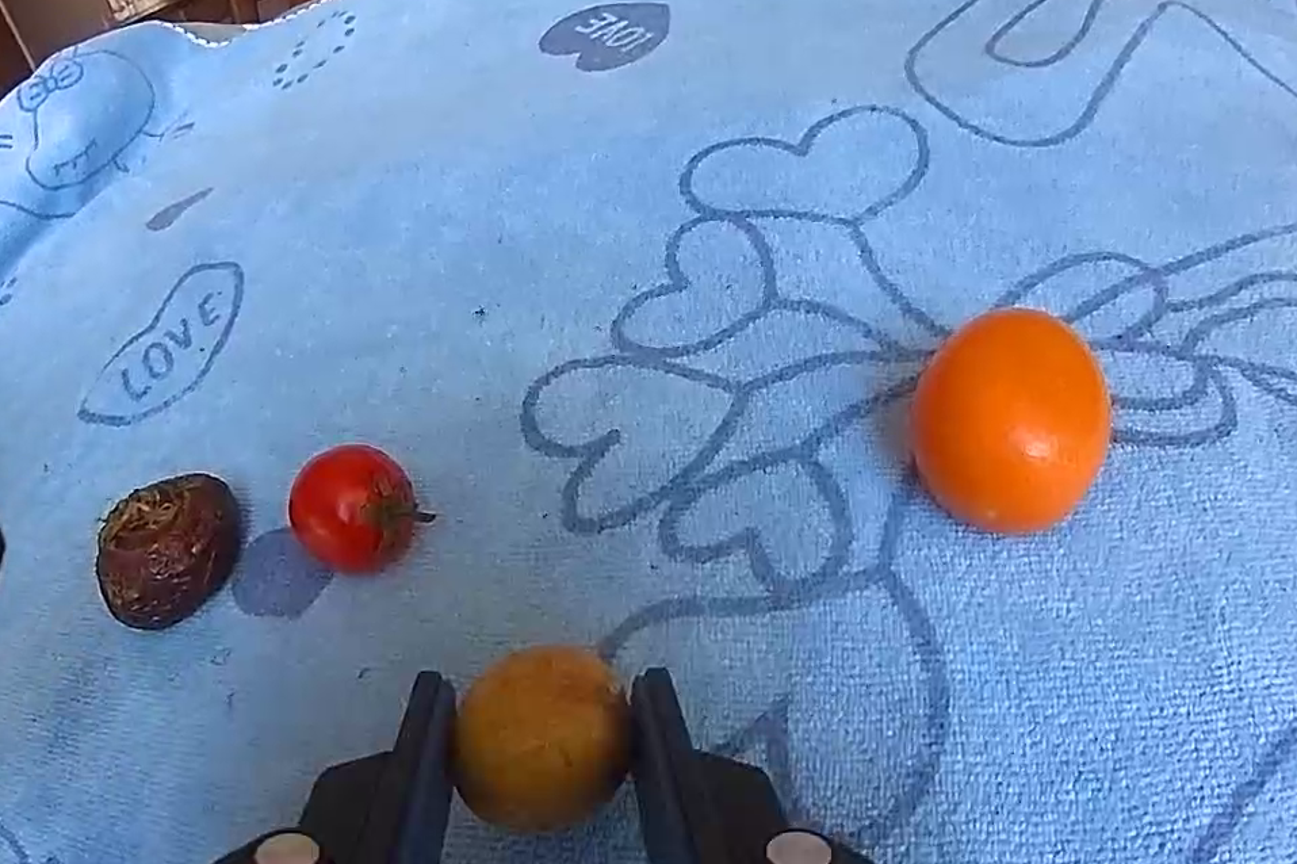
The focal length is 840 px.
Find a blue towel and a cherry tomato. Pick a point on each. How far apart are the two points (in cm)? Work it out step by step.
Blue towel: pixel (822, 65), depth ≈ 26.1 cm
Cherry tomato: pixel (351, 508), depth ≈ 16.5 cm
Offset in the image plane ≈ 20.8 cm
Depth offset = 26.1 - 16.5 = 9.6 cm
Distance = sqrt(offset in the image plane^2 + depth offset^2) = sqrt(20.8^2 + 9.6^2) = 22.9 cm
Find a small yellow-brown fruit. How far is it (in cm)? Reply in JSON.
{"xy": [540, 749], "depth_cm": 10.6}
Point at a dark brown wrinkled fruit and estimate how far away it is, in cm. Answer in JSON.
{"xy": [168, 549], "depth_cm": 17.6}
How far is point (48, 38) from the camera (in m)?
3.722
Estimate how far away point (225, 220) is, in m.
0.320
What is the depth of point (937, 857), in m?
0.104
